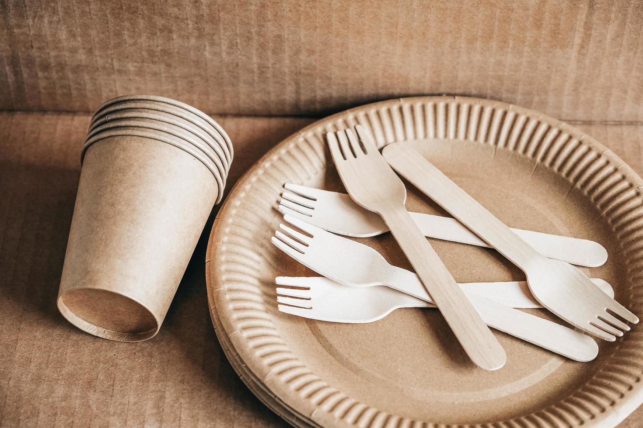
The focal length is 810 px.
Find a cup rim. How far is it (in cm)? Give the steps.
Pixel: (170, 102)
Edges: (105, 101), (227, 133)
Size in pixels = √((227 - 105)² + (133 - 101)²) = 126 px
Real size ≈ 5.9 cm
Distance = focal length × real size / size in pixels = 810 × 5.9 / 126 = 37.9 cm
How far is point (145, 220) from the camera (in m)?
0.368
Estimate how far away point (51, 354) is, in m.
0.396
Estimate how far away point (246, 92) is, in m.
0.476
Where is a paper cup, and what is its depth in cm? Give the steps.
Pixel: (132, 232)
Edges: (101, 336), (159, 134)
Size in pixels = √((159 - 101)² + (336 - 134)²) = 210 px
Real size ≈ 9.6 cm
Distance = focal length × real size / size in pixels = 810 × 9.6 / 210 = 37.0 cm
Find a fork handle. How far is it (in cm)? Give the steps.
Pixel: (446, 292)
Edges: (391, 210), (497, 368)
Size in pixels = √((497 - 391)² + (368 - 210)²) = 190 px
Real size ≈ 8.9 cm
Distance = focal length × real size / size in pixels = 810 × 8.9 / 190 = 37.9 cm
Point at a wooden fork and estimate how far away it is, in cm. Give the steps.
Pixel: (535, 266)
Edges: (386, 146), (622, 335)
Size in pixels = √((622 - 386)² + (335 - 146)²) = 302 px
Real size ≈ 14.4 cm
Distance = focal length × real size / size in pixels = 810 × 14.4 / 302 = 38.6 cm
